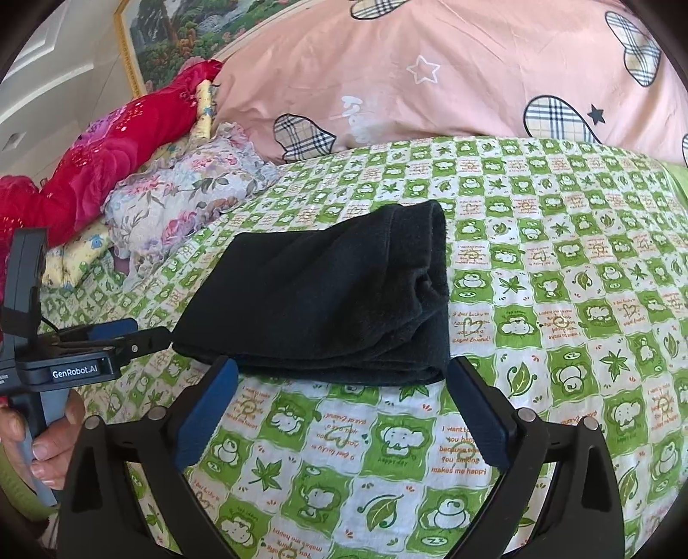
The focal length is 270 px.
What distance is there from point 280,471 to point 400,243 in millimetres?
179

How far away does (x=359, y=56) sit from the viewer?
362 mm

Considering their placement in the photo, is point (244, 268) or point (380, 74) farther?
point (380, 74)

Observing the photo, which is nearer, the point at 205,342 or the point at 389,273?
the point at 389,273

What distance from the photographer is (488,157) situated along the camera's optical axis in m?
0.343

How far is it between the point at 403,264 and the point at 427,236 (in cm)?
2.5

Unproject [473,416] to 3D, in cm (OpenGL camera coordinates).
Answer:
(5.0, -5.0, -8.1)

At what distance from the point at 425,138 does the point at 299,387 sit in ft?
1.525

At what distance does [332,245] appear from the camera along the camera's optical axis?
0.631ft

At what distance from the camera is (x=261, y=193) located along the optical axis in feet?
1.718

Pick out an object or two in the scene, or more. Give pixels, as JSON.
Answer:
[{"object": "framed painting", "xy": [193, 38]}]

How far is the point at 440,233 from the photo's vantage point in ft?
0.624

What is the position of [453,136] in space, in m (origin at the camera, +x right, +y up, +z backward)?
(0.208, 0.273, -0.402)

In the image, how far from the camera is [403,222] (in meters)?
0.179

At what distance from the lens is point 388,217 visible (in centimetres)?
18.3

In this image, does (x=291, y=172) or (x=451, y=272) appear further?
(x=291, y=172)

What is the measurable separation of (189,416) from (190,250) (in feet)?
1.513

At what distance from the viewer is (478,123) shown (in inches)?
14.56
